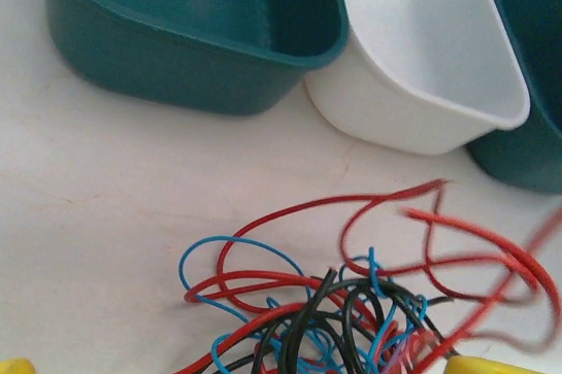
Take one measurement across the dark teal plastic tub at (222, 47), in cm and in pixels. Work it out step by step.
Physical size: about 14.8 cm
Edge pixels: (58, 47), (342, 47)
Size in pixels = 342 - 58 = 284 px
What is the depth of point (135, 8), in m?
0.250
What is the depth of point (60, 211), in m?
0.189
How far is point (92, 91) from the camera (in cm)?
21.9
